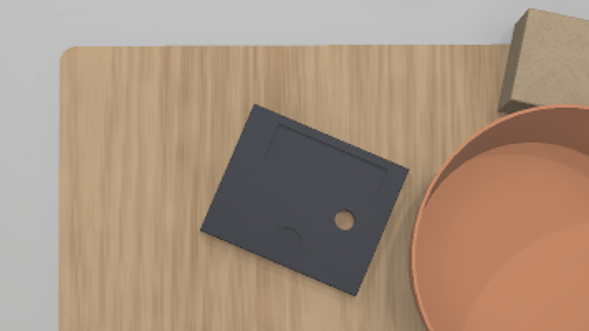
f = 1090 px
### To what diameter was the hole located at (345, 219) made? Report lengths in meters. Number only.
0.014

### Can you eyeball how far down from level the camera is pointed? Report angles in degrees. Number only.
82

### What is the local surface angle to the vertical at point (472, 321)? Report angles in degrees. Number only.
90

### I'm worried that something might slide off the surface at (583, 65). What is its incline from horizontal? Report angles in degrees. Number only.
0

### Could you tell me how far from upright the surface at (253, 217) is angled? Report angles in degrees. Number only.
90

